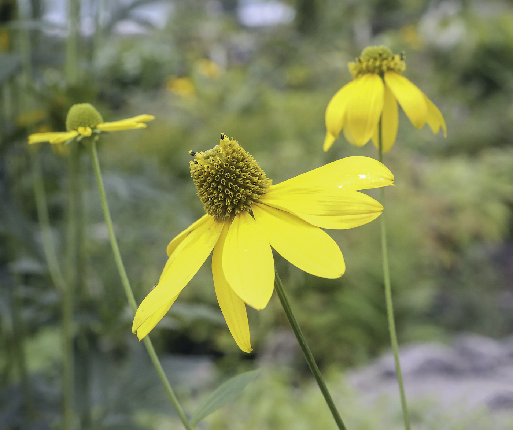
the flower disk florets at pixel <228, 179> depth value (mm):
203
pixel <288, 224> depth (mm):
181
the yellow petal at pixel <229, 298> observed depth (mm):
180
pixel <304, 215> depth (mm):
178
